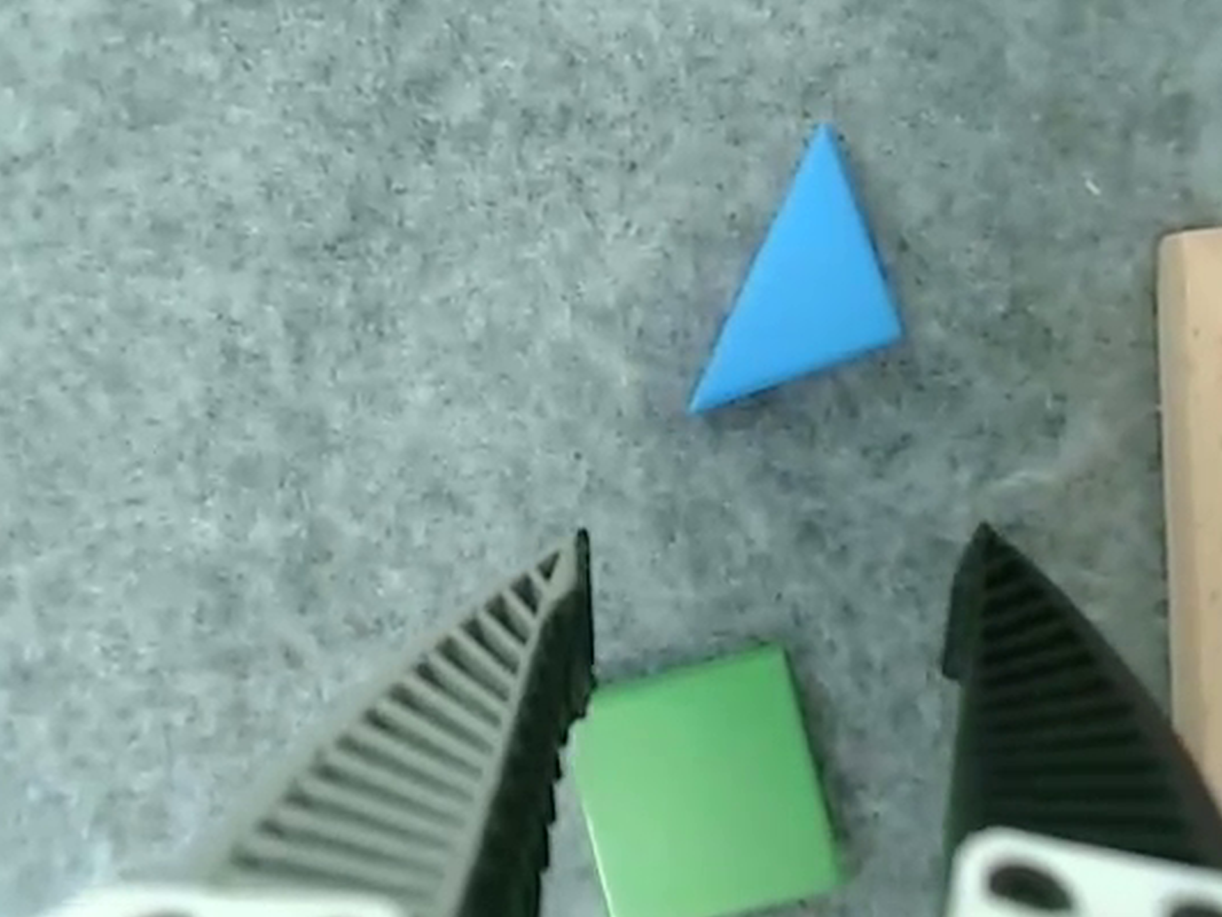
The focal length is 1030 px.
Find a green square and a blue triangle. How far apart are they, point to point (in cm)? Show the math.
Green square: pixel (705, 792), depth ~ 15.3 cm
Blue triangle: pixel (808, 290), depth ~ 15.2 cm
Offset in the image plane ~ 7.6 cm
Depth offset = 15.3 - 15.2 = 0.1 cm
Total distance = sqrt(offset in the image plane**2 + depth offset**2) = sqrt(7.6**2 + 0.1**2) = 7.6 cm
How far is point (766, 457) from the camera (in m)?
0.161
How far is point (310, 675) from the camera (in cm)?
16.0
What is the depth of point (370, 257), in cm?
16.0
